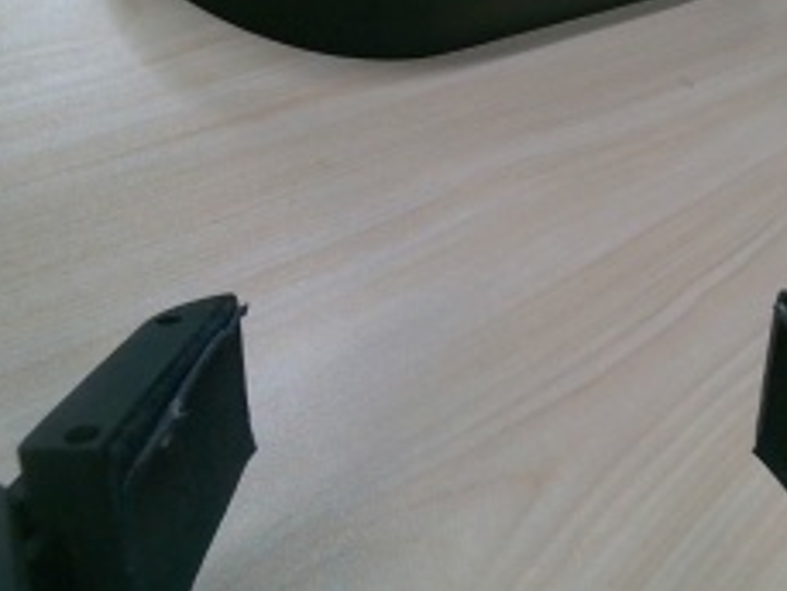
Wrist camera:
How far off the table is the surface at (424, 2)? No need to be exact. Its height is 2 centimeters.
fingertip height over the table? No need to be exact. I'd estimate 6 centimeters.
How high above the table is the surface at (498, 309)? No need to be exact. Its height is 0 centimeters.
